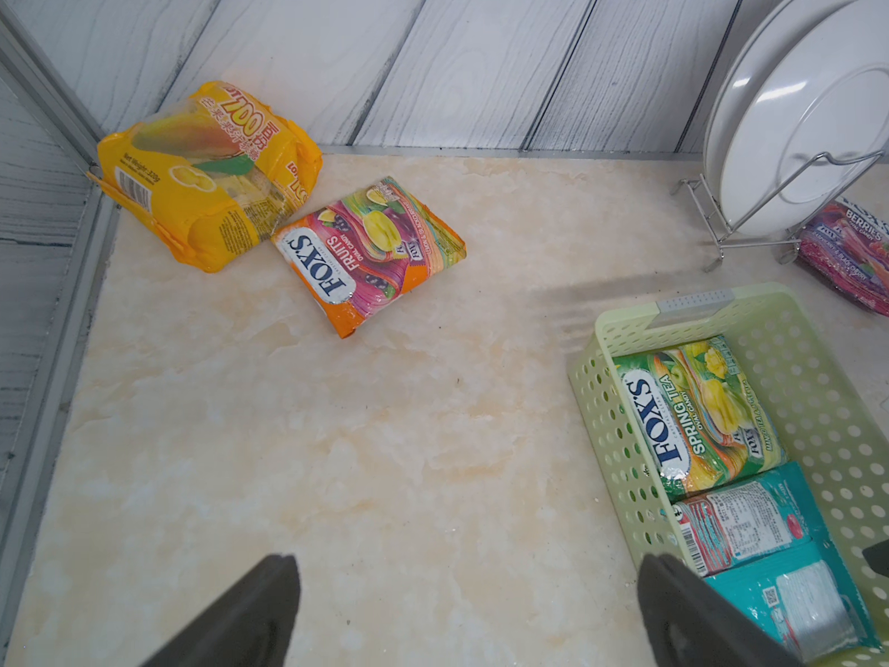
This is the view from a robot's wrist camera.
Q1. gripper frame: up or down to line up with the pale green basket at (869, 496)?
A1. It's down.

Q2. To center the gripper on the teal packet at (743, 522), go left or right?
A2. Easy: right.

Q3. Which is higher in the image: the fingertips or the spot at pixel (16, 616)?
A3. In the image, the fingertips appear higher than the spot at pixel (16, 616).

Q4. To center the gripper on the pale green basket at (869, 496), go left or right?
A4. Easy: right.

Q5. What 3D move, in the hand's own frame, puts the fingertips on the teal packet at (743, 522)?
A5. Move 23.0 cm right, 16.1 cm down and 14.9 cm forward.

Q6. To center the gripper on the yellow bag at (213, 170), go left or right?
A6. Easy: left.

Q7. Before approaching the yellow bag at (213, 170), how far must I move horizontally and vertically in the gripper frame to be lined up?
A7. In the tool frame, pointing the fingers straight at the yellow bag at (213, 170) calls for a shift of 22.7 cm left and 7.4 cm up.

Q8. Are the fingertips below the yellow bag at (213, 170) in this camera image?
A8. Yes.

